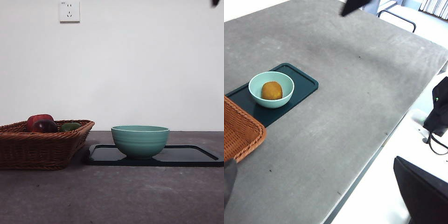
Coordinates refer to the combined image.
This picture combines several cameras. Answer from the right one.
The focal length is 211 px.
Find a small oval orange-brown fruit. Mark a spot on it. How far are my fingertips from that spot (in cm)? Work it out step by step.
Where the fingertips would meet: at (317, 163), depth ≈ 12.3 cm
Small oval orange-brown fruit: at (271, 89), depth ≈ 57.4 cm
Forward = object depth - fingertip depth = 57.4 - 12.3 = 45.1 cm
Right of the fingertips ≈ -12.2 cm
Down from the fingertips ≈ -9.0 cm
Total distance = √(forward² + right² + down²) = √(45.1² + (-12.2)² + (-9.0)²) = 47.6 cm
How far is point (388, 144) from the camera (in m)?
0.556
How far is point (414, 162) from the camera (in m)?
0.528
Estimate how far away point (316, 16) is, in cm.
100.0
